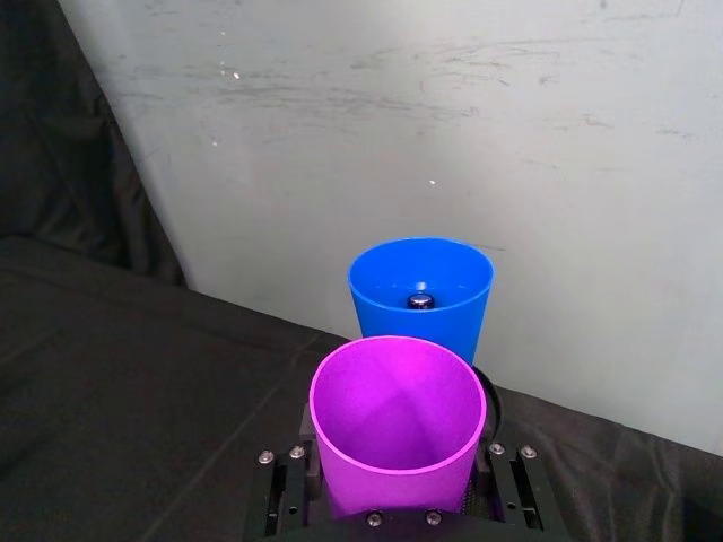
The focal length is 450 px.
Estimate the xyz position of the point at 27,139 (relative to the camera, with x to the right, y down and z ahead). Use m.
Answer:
(-0.504, -0.201, 0.667)

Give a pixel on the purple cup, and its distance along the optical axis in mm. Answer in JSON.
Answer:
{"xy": [398, 424], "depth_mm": 158}

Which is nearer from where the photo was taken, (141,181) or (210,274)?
(141,181)

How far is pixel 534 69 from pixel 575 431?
0.39 metres

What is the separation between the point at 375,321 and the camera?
186 millimetres

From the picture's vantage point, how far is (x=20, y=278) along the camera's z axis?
57.4 cm

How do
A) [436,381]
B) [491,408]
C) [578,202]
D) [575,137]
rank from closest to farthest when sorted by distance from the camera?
[436,381], [491,408], [575,137], [578,202]

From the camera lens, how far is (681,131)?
1.504 ft

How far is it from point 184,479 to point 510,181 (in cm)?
48.7

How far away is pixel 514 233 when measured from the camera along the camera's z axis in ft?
1.99

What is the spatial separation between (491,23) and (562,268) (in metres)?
0.32

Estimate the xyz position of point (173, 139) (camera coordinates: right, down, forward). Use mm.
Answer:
(-351, -249, 830)

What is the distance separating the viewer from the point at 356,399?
0.497 ft

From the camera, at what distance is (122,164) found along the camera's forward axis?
0.84 meters

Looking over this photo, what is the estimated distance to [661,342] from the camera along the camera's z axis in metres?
0.59

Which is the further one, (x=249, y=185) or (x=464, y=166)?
(x=249, y=185)

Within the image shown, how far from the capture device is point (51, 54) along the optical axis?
27.34 inches

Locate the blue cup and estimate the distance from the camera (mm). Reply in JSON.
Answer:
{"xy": [420, 289], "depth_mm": 226}

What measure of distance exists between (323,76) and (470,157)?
23.4cm
